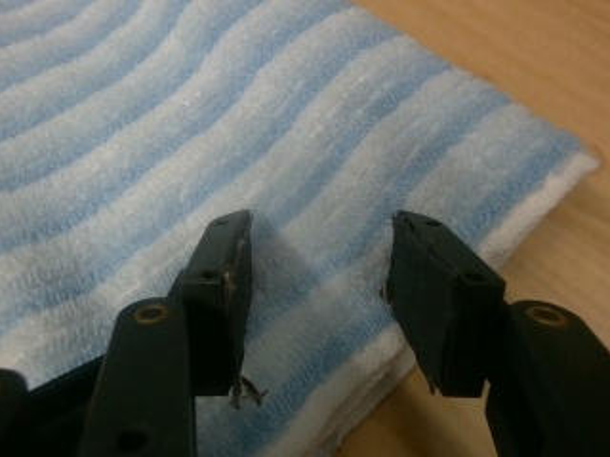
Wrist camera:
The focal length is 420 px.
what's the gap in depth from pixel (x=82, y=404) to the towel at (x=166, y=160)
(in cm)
Approximately 5.7 centimetres
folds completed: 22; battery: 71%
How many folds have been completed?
22 folds
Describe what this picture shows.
Two black gripper fingers are held open over a striped cloth lying on a tabletop.
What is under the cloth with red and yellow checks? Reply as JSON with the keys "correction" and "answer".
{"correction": "The cloth has blue and white stripes, not red and yellow checks.", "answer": "a light brown wooden-looking surface"}
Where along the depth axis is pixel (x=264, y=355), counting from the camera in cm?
Approximately 9.2 centimetres
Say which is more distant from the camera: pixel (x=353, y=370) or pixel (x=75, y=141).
Pixel (x=75, y=141)
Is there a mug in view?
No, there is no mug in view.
